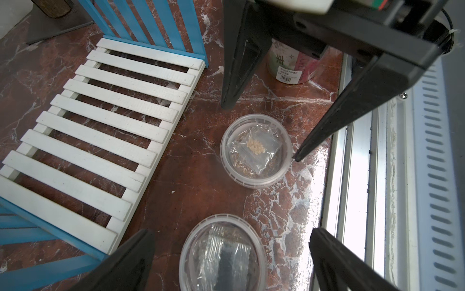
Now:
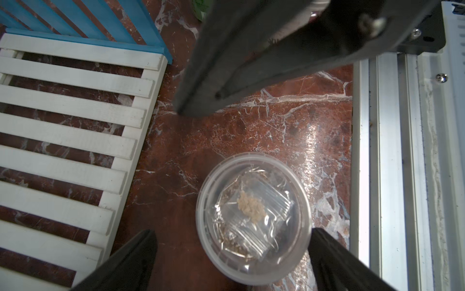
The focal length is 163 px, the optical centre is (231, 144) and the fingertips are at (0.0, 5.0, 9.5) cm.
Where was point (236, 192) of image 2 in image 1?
[245, 139]
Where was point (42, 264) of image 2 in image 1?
[105, 180]
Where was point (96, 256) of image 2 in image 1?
[141, 180]
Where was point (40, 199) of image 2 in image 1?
[109, 140]
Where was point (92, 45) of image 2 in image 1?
[157, 50]
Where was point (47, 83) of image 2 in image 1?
[123, 70]
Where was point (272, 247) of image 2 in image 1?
[266, 168]
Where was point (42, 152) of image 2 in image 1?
[113, 111]
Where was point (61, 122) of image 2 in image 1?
[129, 94]
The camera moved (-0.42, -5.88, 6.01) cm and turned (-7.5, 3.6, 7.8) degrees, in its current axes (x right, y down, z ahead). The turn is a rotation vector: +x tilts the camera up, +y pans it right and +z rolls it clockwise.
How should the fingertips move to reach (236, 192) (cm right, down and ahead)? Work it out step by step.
Match in image 1: (245, 139)
Lens distortion: small
With the camera's turn undone = (245, 139) rotated by (7.5, -3.6, -7.8) degrees = (233, 116)
Shift in y = 116 − 192 = -76 px
Pixels from centre = 116 − 144 = -28 px
Depth = (focal length × move down − pixels from centre × move ahead) ÷ shift = (163 × (-5.88) − (-28) × 6.01) ÷ (-76) = (-958.44 − (-168.28)) ÷ (-76) = -790.16 ÷ (-76) = 10.4 cm
Right of the camera ≈ 0.3 cm
Down from the camera ≈ 2.9 cm
Offset = (right, down, depth) − fingertips = (0.3, 2.9, 10.4) − (0.0, 5.0, 9.5) = (0.3, -2.1, 0.9) cm
Between the fingers? no
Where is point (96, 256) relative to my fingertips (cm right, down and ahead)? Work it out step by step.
Match in image 1: (141, 180)
Lens distortion: small
With the camera's turn undone = (141, 180) rotated by (7.5, -3.6, -7.8) degrees = (134, 172)
Shift in y = 172 − 256 = -84 px
Pixels from centre = 172 − 144 = 28 px
Depth = (focal length × move down − pixels from centre × move ahead) ÷ shift = (163 × (-5.88) − 28 × 6.01) ÷ (-84) = (-958.44 − 168.28) ÷ (-84) = -1126.72 ÷ (-84) = 13.4 cm
Right of the camera ≈ -11.1 cm
Down from the camera ≈ 8.6 cm
Offset = (right, down, depth) − fingertips = (-11.1, 8.6, 13.4) − (0.0, 5.0, 9.5) = (-11.1, 3.6, 3.9) cm
Between the fingers? no
